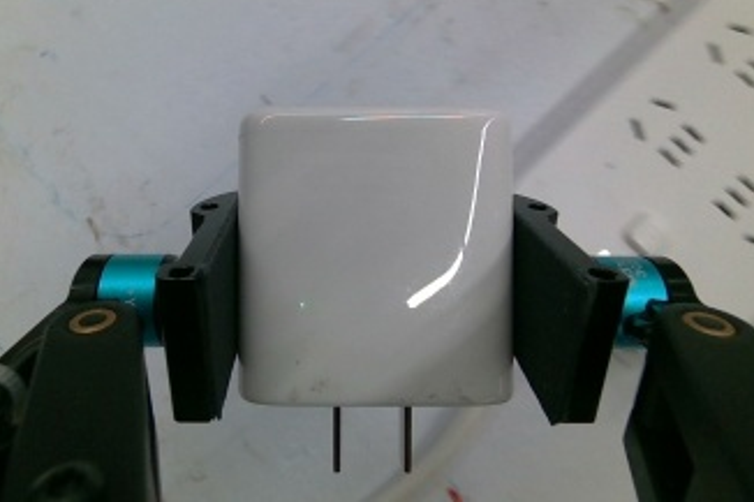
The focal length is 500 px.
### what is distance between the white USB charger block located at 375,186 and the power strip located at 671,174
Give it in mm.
approx. 140 millimetres

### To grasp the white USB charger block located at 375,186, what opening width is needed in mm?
approx. 48 millimetres

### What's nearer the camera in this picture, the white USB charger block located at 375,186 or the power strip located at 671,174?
the white USB charger block

